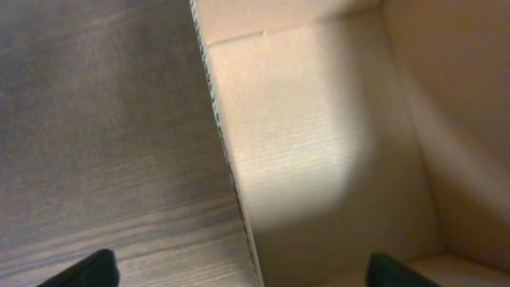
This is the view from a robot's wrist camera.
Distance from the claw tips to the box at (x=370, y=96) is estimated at 0.168 meters.
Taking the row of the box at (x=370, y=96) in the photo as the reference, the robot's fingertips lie below it.
